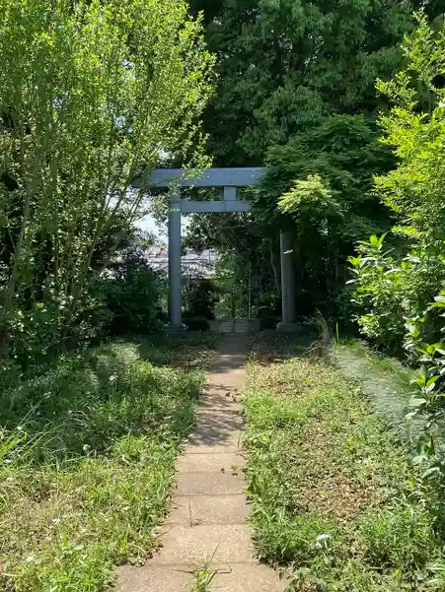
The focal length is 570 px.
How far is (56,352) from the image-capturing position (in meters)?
6.98

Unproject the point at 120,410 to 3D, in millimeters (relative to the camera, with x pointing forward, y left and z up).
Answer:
(4728, 847, -956)

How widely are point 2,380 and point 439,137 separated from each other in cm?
402

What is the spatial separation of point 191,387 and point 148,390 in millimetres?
570

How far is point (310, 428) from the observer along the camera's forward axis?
14.5ft

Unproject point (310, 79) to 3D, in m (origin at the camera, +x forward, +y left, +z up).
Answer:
(11.29, -1.73, 4.27)

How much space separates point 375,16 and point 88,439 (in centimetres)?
1088

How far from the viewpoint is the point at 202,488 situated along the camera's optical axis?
3.60m

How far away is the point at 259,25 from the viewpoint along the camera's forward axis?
447 inches

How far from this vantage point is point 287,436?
4.24 metres

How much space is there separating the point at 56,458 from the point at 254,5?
10932mm

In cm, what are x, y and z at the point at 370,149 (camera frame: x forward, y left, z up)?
(889, -231, 229)

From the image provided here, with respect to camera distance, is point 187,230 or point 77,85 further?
point 187,230

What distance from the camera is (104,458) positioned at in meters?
3.77

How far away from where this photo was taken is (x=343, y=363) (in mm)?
6251

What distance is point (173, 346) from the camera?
9.43 meters

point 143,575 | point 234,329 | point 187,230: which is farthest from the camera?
point 187,230

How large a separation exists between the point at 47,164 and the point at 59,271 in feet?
4.36

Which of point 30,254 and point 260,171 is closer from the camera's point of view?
point 30,254

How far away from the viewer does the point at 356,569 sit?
2.50 meters

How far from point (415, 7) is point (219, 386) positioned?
9.74 meters

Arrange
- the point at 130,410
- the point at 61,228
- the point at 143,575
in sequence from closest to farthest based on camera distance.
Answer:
the point at 143,575 → the point at 130,410 → the point at 61,228
